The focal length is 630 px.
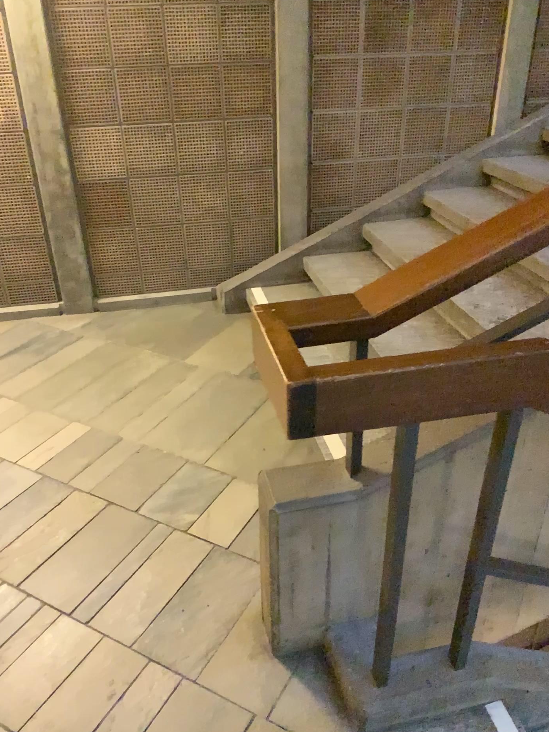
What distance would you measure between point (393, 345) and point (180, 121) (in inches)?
63.9

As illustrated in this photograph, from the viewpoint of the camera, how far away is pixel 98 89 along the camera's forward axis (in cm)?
295

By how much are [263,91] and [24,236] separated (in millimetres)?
1419

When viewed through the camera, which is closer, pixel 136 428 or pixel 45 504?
pixel 45 504

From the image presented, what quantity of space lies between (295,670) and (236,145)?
2.52 metres

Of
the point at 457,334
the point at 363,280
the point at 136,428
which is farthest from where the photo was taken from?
the point at 363,280

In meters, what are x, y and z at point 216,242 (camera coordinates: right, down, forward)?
(-0.32, -0.68, 3.43)

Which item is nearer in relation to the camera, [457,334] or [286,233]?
[457,334]

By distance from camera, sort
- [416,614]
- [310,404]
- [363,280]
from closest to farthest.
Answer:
[310,404] → [416,614] → [363,280]

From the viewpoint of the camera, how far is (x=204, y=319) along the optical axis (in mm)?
3362

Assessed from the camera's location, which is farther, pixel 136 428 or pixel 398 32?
pixel 398 32

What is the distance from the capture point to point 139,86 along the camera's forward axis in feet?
9.78

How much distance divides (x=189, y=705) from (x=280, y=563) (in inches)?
16.3

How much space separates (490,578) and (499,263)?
936mm

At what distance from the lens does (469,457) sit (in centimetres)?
139

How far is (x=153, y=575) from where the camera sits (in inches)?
72.3

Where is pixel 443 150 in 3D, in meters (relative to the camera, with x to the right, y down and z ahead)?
(0.94, -1.19, 3.46)

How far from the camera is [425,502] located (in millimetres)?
1445

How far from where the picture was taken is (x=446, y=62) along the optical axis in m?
3.23

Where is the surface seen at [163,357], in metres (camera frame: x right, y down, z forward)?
(-0.53, -0.04, 2.99)

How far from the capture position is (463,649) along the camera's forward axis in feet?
4.92

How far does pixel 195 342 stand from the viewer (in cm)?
312

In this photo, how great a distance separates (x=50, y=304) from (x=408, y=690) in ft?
8.86
